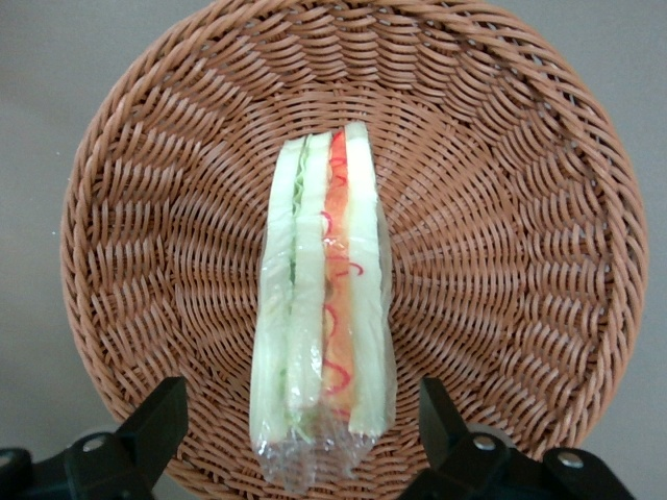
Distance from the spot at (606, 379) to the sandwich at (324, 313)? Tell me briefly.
Around 14.6 centimeters.
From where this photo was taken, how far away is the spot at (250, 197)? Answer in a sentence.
It's about 24.0 centimeters away.
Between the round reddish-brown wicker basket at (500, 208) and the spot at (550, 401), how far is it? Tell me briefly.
Close to 10.6 centimeters.
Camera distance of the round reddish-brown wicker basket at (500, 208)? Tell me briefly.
Approximately 22.8 centimeters.
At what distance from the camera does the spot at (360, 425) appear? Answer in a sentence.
The camera is 13.7 centimeters from the spot at (360, 425).
